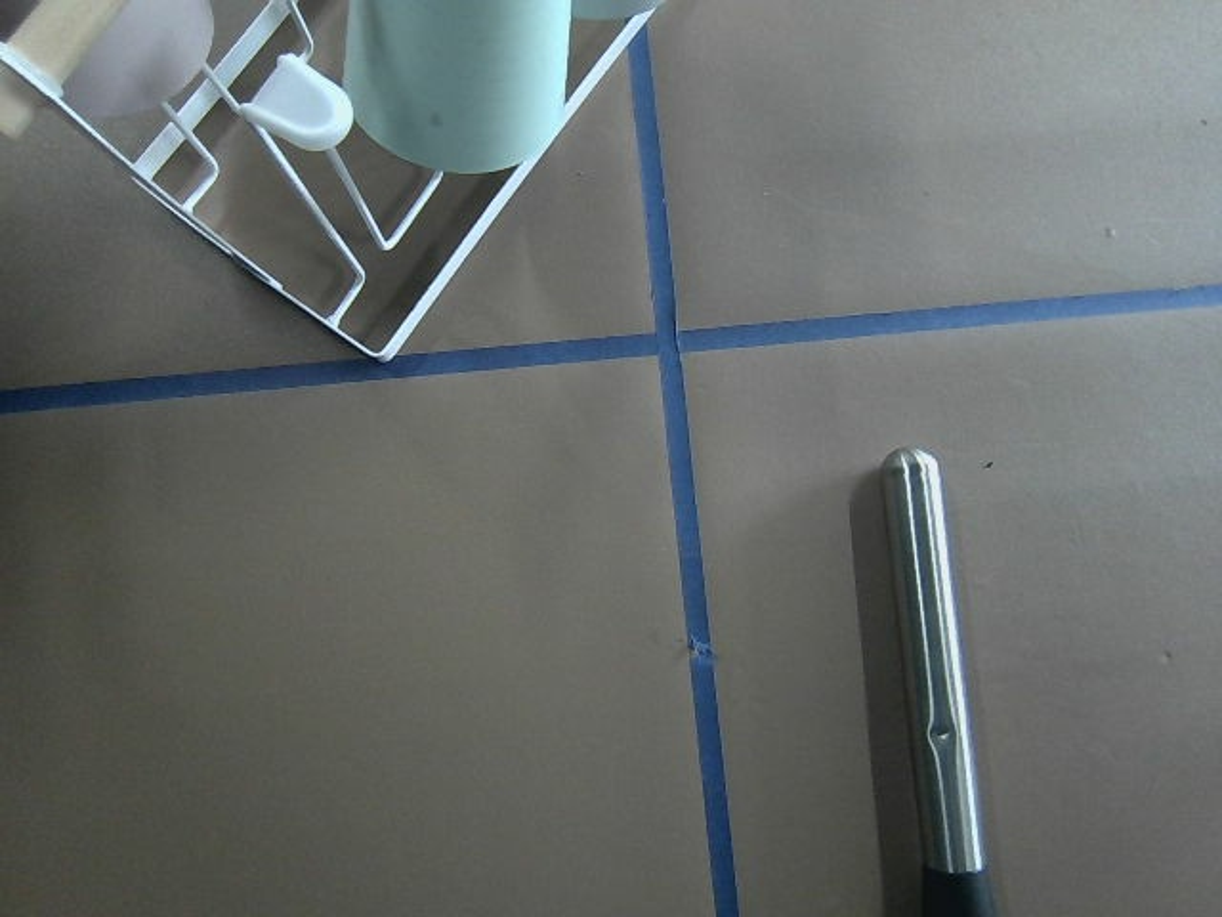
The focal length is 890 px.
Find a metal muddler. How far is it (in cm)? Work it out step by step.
Pixel: (957, 889)
Edge pixels: (907, 686), (964, 681)
Size in the image = sqrt((964 - 907)**2 + (686 - 681)**2) = 57 px
Physical size ~ 2.3 cm
Distance from the camera = focal length * physical size / size in the image = 890 * 2.3 / 57 = 35.9 cm
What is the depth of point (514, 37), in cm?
26.3
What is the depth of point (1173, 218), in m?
0.405
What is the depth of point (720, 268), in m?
0.393
